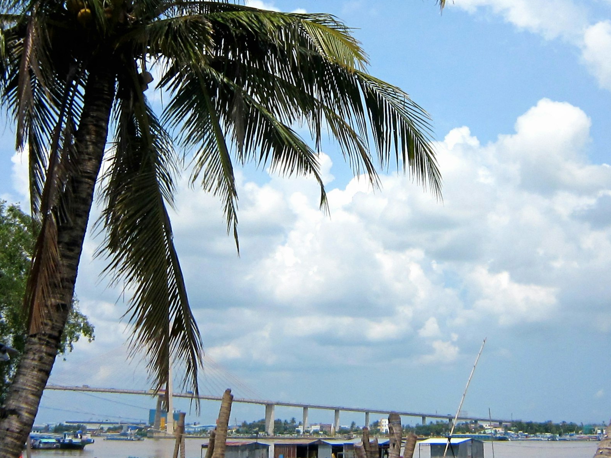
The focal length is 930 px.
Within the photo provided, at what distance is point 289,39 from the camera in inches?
347

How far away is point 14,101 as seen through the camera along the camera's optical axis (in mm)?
9337

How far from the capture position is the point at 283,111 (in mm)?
9594

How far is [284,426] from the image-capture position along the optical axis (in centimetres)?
5601

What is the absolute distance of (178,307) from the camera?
9.34 m

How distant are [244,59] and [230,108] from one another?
0.52 m

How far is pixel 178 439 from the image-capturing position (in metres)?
31.4

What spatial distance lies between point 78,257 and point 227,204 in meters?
1.68

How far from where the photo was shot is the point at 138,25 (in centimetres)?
857

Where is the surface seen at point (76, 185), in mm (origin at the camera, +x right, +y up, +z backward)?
(-2063, 417, -8669)

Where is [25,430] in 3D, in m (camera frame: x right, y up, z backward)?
(-2.36, -1.69, -8.42)

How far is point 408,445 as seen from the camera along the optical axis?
19.2 metres

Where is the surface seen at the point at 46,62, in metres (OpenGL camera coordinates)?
(-2.15, 1.40, -7.84)

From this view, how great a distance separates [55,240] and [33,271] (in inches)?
12.2

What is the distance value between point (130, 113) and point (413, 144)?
282cm

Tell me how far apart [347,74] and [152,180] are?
215 centimetres

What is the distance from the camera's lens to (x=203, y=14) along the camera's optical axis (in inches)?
345

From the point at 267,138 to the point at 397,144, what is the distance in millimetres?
1460
